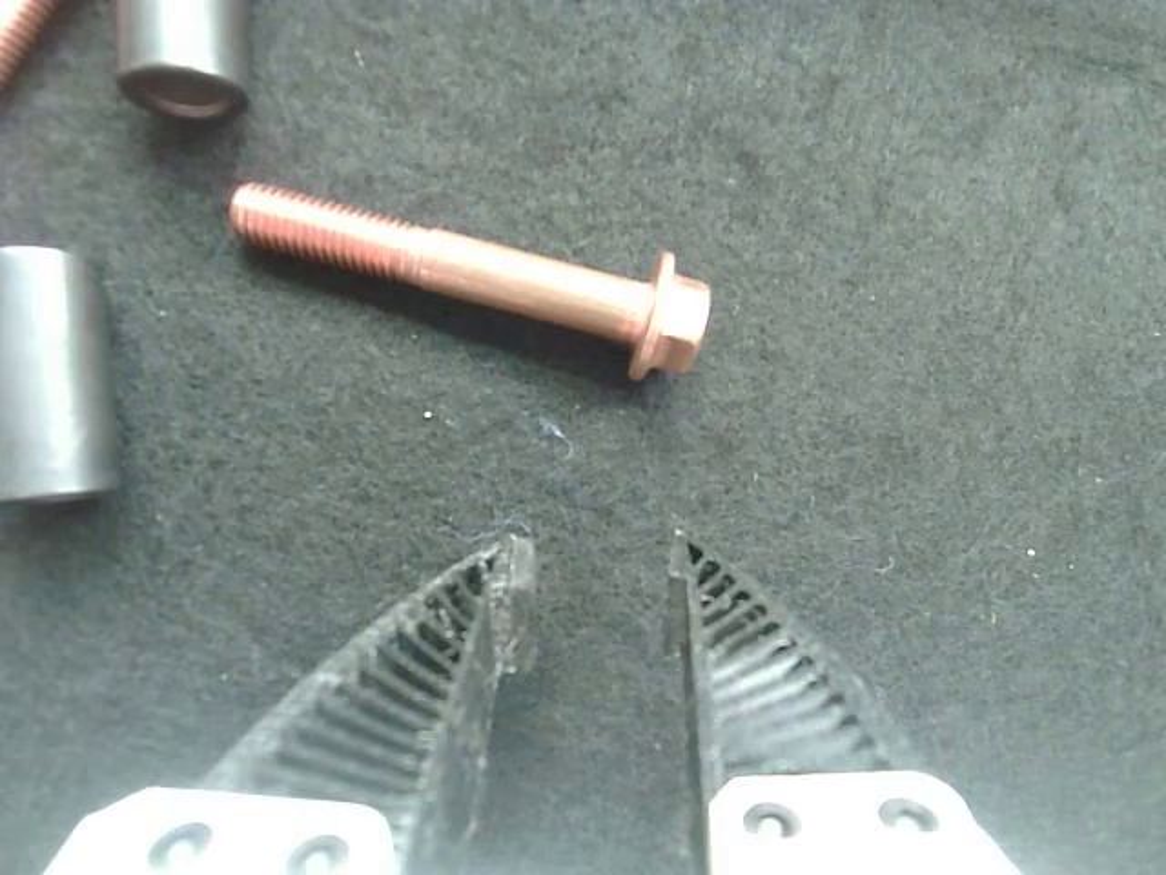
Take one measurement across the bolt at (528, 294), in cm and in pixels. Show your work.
Physical size ≈ 7.2 cm
Edge pixels: (282, 253), (705, 324)
Size in pixels = √((705 - 282)² + (324 - 253)²) = 429 px
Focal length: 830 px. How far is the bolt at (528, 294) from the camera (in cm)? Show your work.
Depth = focal length × physical size / size in pixels = 830 × 7.2 / 429 = 13.9 cm
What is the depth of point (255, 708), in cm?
13.4
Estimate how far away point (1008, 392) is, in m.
0.163
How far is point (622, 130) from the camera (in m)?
0.154
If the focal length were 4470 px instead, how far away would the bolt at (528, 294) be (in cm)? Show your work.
Depth = focal length × physical size / size in pixels = 4470 × 7.2 / 429 = 75.0 cm
